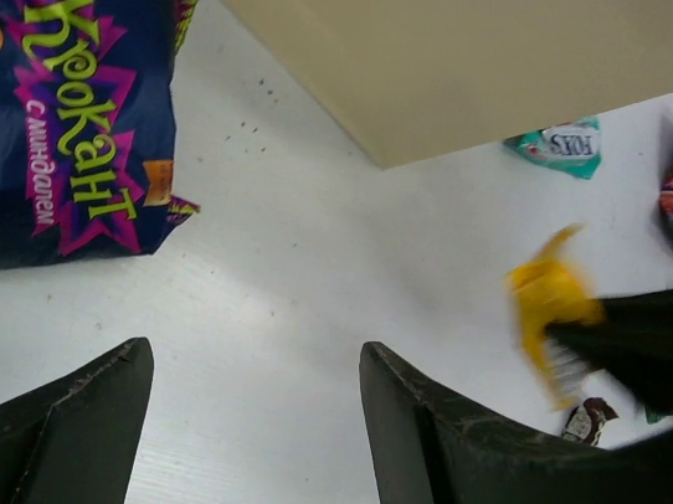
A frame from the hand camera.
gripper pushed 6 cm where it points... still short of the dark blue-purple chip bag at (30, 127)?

yes

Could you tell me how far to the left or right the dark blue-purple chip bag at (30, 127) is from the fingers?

110 mm to the left

